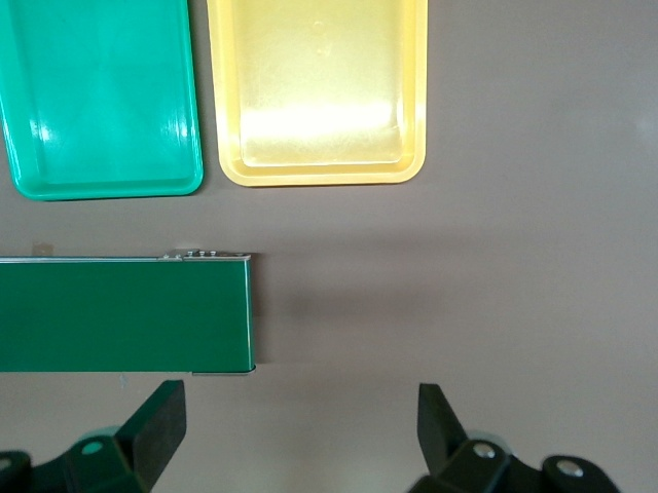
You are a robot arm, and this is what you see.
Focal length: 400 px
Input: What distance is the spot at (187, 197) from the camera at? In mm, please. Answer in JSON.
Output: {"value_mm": 545}
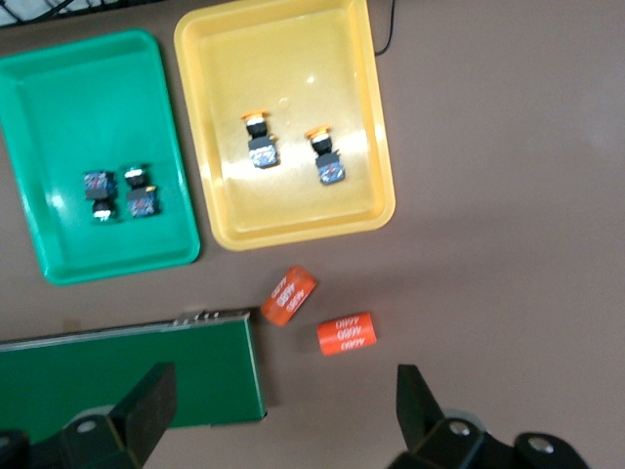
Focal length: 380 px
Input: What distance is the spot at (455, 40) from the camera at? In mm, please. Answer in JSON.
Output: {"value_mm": 519}
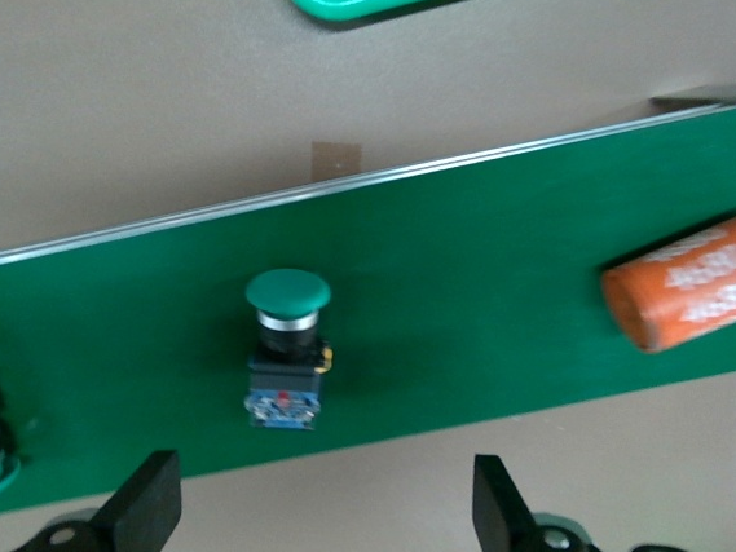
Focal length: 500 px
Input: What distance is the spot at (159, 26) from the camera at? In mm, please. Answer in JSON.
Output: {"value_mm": 267}
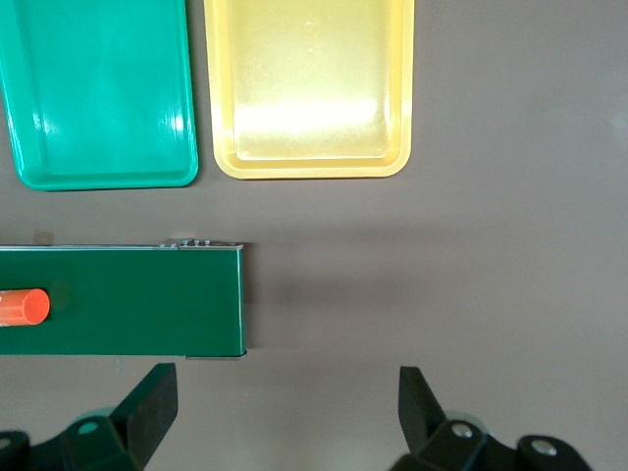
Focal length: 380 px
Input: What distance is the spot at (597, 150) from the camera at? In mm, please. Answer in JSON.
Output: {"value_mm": 530}
